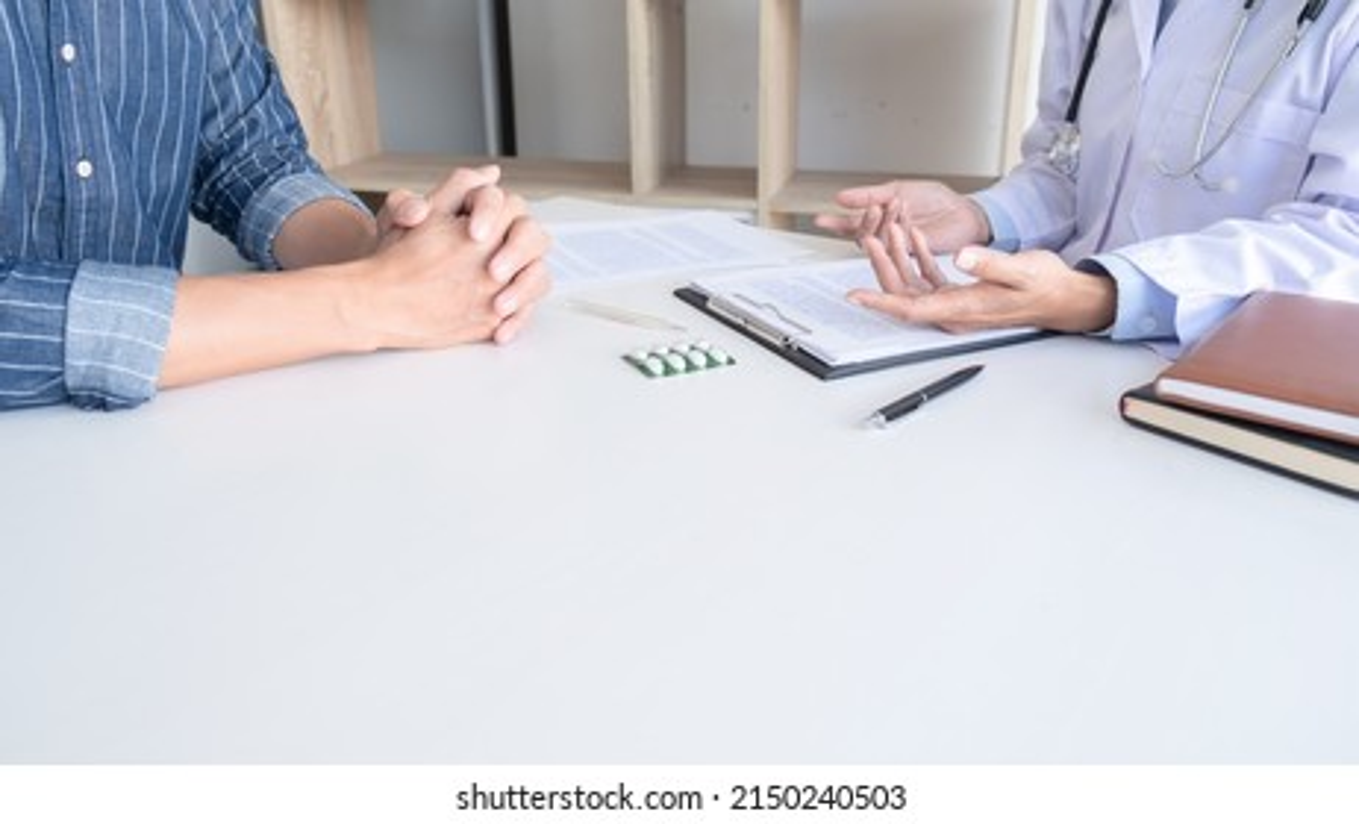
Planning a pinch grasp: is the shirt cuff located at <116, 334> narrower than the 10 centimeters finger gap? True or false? true
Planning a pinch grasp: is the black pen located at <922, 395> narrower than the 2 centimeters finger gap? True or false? true
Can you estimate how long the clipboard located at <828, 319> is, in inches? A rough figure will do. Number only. 13
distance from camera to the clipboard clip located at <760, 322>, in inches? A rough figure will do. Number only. 51
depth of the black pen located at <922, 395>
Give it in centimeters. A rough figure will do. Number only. 115
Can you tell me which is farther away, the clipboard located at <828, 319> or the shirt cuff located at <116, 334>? clipboard
